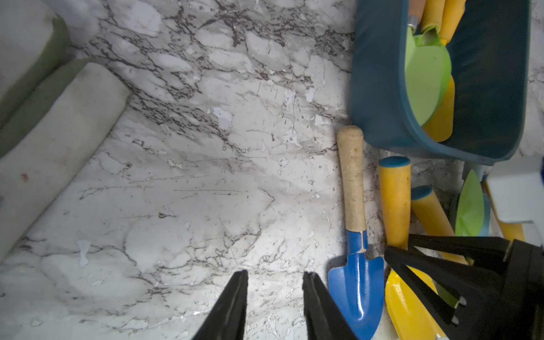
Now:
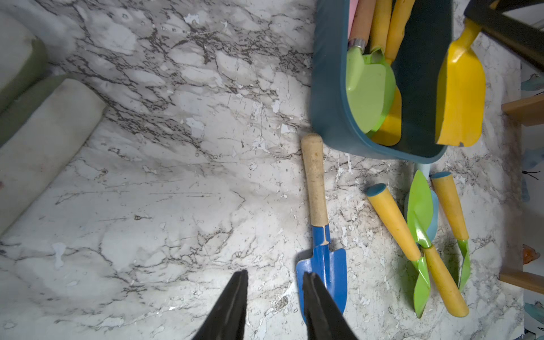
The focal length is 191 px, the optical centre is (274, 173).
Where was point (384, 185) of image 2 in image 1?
[429, 187]
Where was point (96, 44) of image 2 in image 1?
[119, 25]
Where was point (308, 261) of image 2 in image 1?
[341, 269]
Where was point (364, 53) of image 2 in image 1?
[415, 32]
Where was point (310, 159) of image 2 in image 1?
[349, 155]
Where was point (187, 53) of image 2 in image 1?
[214, 34]
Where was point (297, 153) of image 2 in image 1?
[331, 148]
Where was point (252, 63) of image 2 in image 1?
[284, 45]
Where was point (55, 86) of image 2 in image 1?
[77, 71]
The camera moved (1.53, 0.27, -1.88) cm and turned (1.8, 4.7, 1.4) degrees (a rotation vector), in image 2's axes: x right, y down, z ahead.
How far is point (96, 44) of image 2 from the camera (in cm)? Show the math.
Match in image 1: (119, 25)
Lens distortion: small, but non-square pixels can throw off triangulation
Depth ≈ 14.1 cm
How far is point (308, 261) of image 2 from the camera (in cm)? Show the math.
Match in image 1: (341, 269)
Lens distortion: small, but non-square pixels can throw off triangulation
Depth ≈ 20.1 cm
